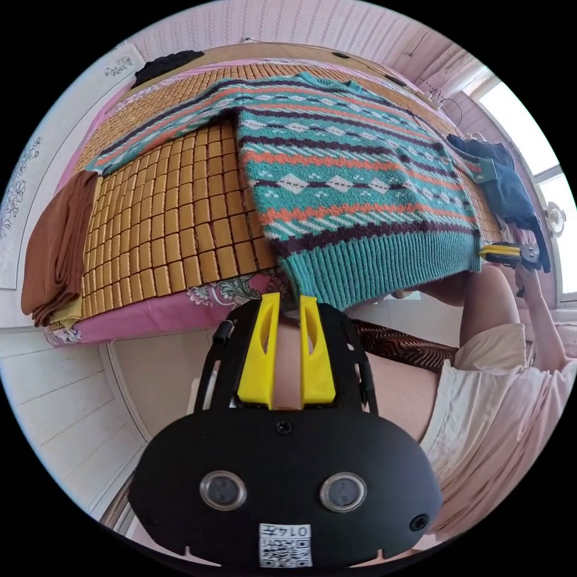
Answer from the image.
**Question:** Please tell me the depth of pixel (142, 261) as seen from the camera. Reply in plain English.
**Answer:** It's about 16.7 centimetres away.

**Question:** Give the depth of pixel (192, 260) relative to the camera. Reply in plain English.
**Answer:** I'd estimate 17.8 centimetres.

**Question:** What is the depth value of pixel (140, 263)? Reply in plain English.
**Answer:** Looks like 16.7 centimetres.

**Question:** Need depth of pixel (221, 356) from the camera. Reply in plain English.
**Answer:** Somewhere near 7.4 centimetres.

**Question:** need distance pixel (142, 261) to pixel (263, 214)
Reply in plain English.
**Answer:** Roughly 17.1 centimetres.

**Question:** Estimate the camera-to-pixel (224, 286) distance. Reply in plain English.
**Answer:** I'd estimate 18.6 centimetres.

